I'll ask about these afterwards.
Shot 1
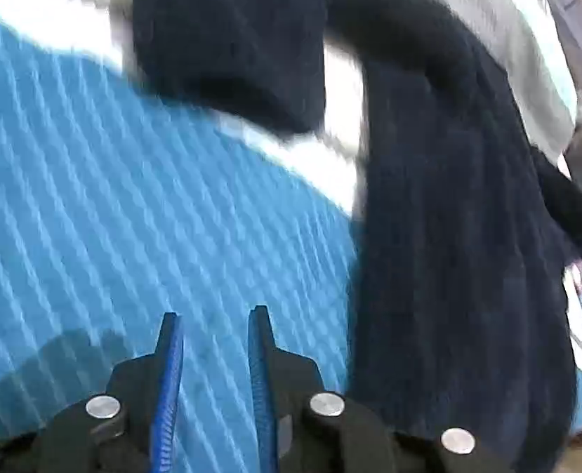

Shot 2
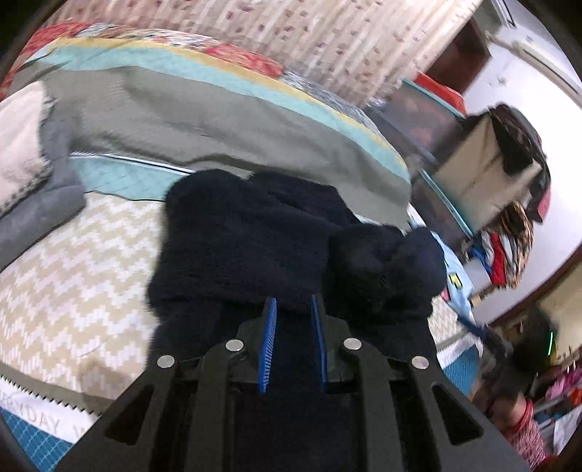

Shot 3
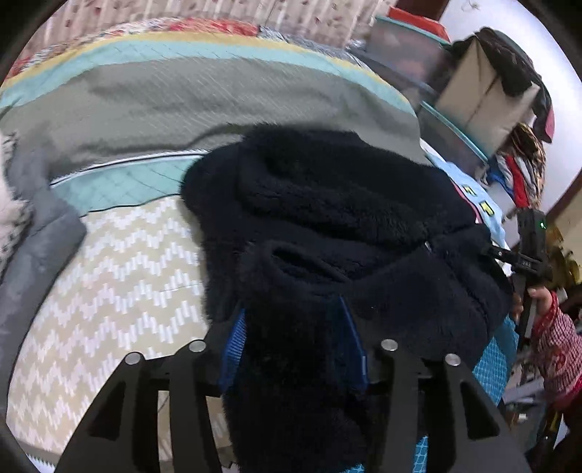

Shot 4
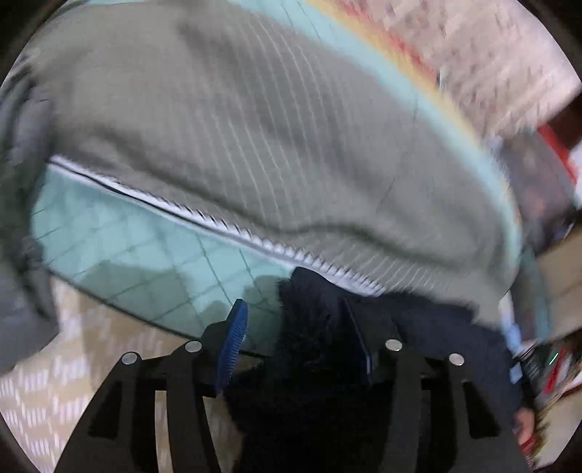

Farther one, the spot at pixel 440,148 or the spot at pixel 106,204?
The spot at pixel 440,148 is the more distant one.
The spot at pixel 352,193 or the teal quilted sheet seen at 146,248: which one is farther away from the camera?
The spot at pixel 352,193.
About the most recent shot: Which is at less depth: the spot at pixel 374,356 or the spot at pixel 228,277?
Pretty sure it's the spot at pixel 374,356.
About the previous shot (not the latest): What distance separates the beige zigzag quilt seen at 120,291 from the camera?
About 17.8 cm from the camera.
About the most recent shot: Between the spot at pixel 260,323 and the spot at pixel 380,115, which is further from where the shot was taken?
The spot at pixel 380,115 is more distant.
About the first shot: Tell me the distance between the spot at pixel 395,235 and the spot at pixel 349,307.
Roughly 7.5 cm.
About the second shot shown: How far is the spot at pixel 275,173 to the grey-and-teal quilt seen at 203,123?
Best guess: 18.7 cm.
